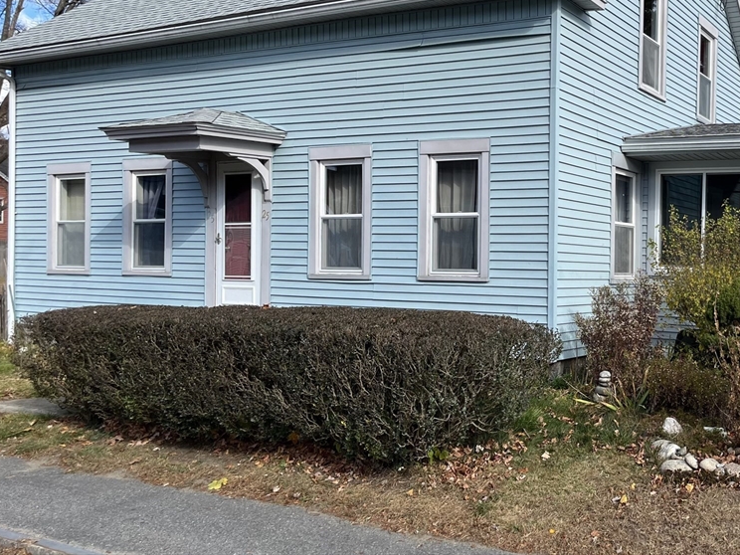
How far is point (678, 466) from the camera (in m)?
7.113
